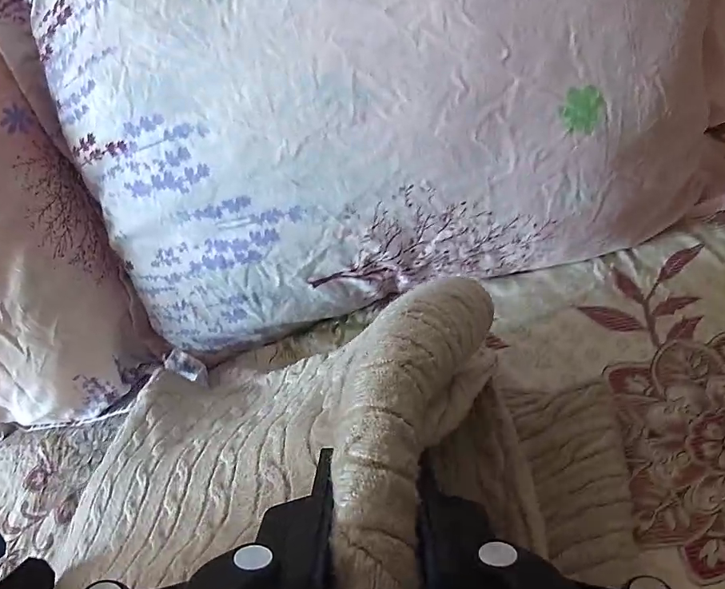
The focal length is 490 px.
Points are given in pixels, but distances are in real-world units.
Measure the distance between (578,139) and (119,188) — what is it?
0.256 m

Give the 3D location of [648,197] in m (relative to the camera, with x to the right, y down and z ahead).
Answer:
(0.163, -0.059, 0.245)

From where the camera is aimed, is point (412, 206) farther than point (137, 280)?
No

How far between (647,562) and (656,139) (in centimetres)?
20.3

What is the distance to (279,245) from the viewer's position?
26.7cm

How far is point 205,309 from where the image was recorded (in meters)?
0.311

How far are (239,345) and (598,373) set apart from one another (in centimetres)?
22.9

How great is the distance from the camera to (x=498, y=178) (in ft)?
0.752

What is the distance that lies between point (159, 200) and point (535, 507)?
9.64 inches

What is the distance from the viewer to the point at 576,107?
0.662 ft

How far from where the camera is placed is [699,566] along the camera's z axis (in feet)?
0.447

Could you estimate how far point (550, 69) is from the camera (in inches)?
7.56

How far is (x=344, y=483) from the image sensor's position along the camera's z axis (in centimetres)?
9.7

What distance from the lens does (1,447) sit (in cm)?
37.4

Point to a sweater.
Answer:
(393, 394)

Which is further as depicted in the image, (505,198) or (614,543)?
(505,198)

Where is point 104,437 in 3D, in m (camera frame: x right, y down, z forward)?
(-0.200, 0.106, 0.331)

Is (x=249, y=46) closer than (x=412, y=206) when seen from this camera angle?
Yes
